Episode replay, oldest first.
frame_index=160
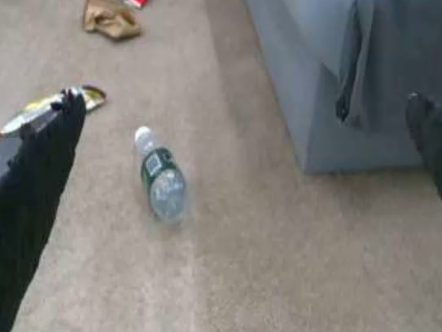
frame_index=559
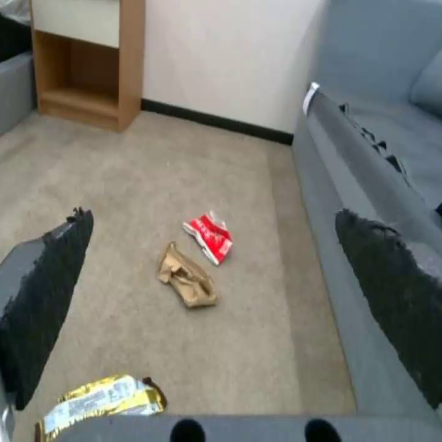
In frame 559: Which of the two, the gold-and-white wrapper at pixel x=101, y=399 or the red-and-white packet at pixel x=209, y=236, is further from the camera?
the red-and-white packet

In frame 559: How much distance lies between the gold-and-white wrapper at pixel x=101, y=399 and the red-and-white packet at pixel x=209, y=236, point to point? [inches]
approximately 18 inches

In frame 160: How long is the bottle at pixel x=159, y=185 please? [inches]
approximately 6 inches

